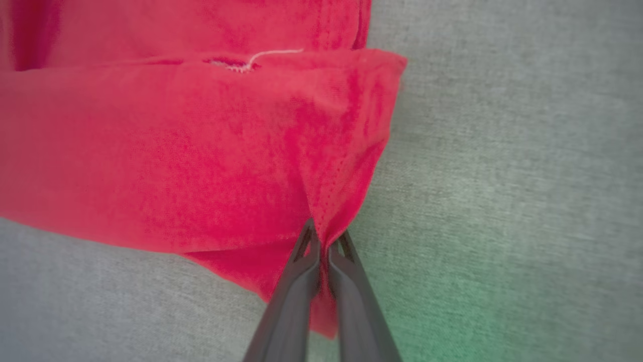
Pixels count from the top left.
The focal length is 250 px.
The z-distance from the camera to the surface at column 426, row 171 is 9.5 cm.
The range from the camera to the surface at column 409, row 30 is 10.2 cm.
Measured point to point, the surface at column 115, row 50 and the surface at column 426, row 171 are 16.9 cm apart.
The camera sees the surface at column 115, row 50 at a depth of 12.9 cm.
Along the camera's viewing axis, the surface at column 579, row 220 is 8.4 cm out.
For the surface at column 170, row 329 versus the surface at column 315, row 99, closer to the camera is the surface at column 315, row 99.
